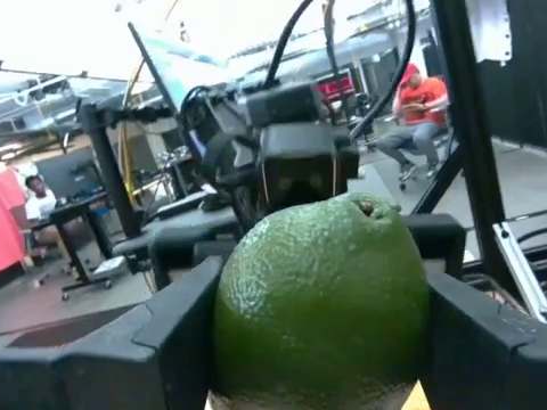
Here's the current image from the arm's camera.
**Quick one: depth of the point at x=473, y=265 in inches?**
24 inches

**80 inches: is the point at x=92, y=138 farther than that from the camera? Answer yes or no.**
no

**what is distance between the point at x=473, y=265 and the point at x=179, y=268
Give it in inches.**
21 inches

